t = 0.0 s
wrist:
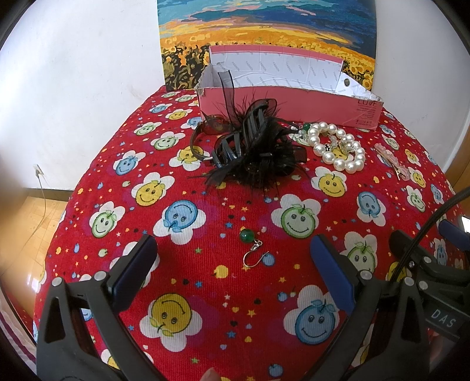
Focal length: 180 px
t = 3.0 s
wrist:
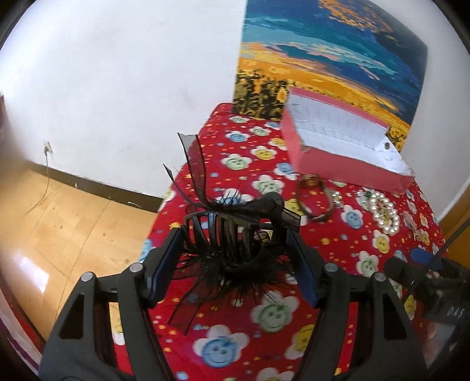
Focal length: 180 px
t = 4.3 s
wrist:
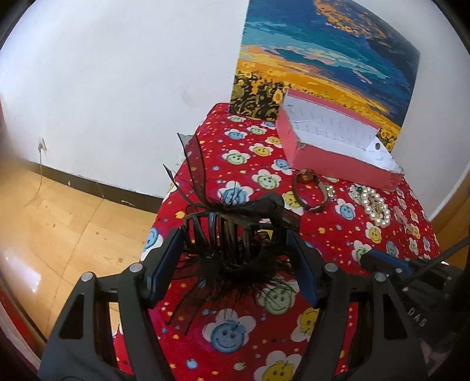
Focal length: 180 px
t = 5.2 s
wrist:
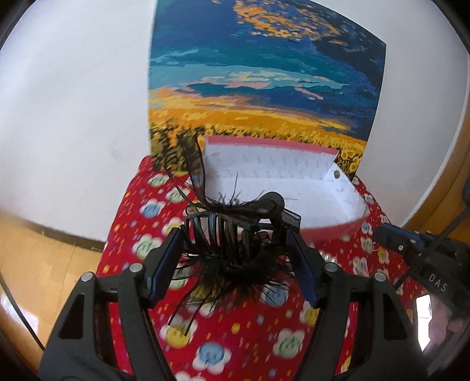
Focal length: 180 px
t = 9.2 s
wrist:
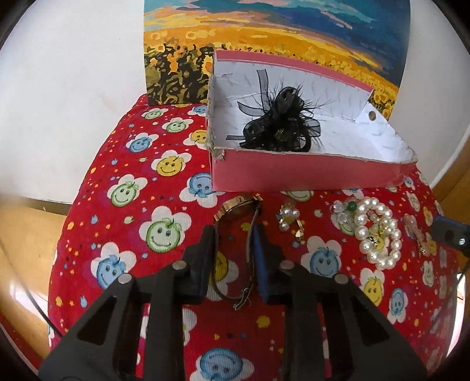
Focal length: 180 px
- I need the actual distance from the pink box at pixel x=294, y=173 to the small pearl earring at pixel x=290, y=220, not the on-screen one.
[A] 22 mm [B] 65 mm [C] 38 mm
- [C] 38 mm
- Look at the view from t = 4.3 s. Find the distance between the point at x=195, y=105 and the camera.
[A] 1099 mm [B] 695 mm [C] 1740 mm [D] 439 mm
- [D] 439 mm
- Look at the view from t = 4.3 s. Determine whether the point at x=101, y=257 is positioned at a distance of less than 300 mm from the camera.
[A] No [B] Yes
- [A] No
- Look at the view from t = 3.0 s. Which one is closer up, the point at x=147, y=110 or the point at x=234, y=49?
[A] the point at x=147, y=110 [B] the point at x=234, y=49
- [B] the point at x=234, y=49
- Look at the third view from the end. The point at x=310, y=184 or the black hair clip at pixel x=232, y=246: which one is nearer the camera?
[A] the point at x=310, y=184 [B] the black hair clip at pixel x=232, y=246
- [B] the black hair clip at pixel x=232, y=246
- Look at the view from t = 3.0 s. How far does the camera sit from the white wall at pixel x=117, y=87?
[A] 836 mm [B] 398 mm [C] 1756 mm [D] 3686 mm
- [B] 398 mm
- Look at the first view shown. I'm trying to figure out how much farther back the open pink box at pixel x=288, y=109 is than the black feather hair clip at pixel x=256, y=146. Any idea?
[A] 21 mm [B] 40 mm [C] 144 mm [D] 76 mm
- [D] 76 mm
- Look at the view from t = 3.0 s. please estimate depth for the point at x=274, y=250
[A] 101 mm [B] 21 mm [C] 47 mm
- [A] 101 mm
